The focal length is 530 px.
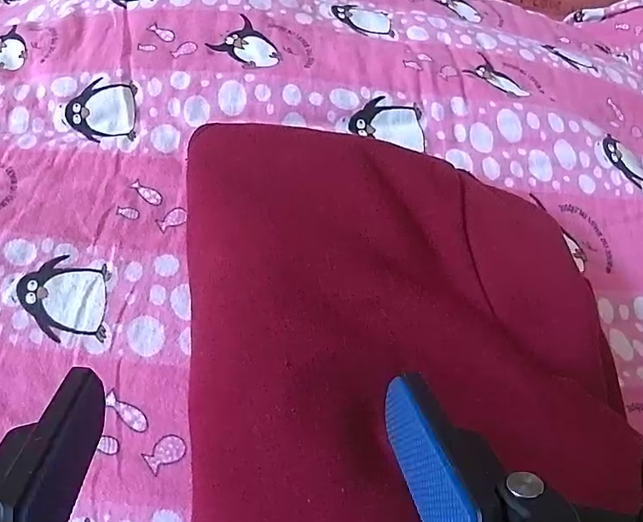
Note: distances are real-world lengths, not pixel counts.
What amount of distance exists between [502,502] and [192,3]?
394 mm

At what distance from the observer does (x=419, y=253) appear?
22.6 cm

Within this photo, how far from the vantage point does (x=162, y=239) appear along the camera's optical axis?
288 millimetres

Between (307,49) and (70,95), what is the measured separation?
0.565ft

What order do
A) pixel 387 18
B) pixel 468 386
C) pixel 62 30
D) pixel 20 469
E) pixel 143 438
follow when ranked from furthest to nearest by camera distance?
pixel 387 18 → pixel 62 30 → pixel 143 438 → pixel 468 386 → pixel 20 469

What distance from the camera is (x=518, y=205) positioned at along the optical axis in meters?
0.255

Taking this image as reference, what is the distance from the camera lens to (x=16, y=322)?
9.20 inches

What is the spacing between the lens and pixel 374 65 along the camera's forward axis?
35.8 cm

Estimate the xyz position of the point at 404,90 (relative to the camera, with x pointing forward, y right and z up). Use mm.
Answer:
(351, 60, 117)

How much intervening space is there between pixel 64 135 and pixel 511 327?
29.4cm

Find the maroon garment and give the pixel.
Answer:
(379, 379)

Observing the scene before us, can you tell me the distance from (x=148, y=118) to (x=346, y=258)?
193 millimetres

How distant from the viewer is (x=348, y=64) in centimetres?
35.5

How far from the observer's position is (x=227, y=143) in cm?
25.0

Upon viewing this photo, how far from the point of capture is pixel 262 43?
0.356m

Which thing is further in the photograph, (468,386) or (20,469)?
(468,386)

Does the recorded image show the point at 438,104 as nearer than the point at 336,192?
No

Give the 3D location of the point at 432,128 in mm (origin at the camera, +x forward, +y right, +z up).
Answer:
(347, 78, 89)
